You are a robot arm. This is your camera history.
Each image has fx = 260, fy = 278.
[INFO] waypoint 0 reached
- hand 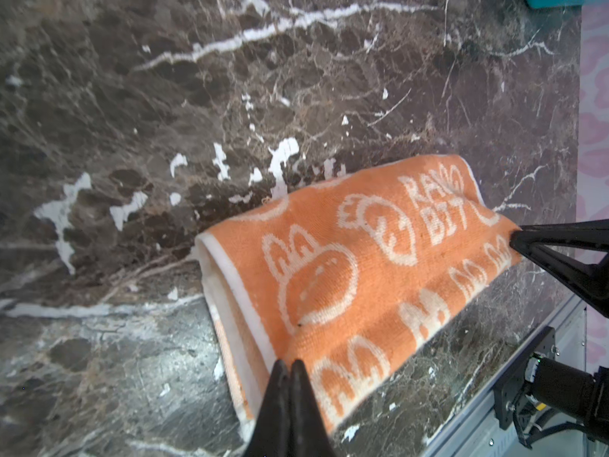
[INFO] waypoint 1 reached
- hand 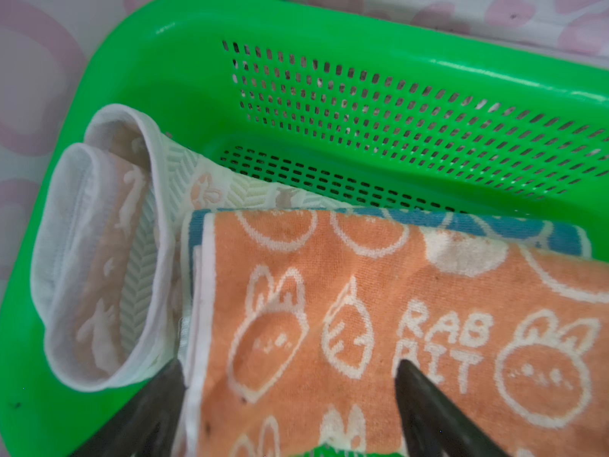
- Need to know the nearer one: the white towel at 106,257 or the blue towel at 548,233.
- The white towel
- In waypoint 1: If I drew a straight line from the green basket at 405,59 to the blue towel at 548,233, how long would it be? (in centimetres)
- ~14 centimeters
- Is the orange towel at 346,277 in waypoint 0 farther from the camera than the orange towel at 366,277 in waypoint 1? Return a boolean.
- False
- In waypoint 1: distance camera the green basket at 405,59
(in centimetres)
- ~14 centimeters
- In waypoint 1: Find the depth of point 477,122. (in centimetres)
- ~16 centimeters
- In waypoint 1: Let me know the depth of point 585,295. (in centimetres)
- ~15 centimeters
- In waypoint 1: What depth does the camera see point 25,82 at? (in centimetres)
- ~13 centimeters
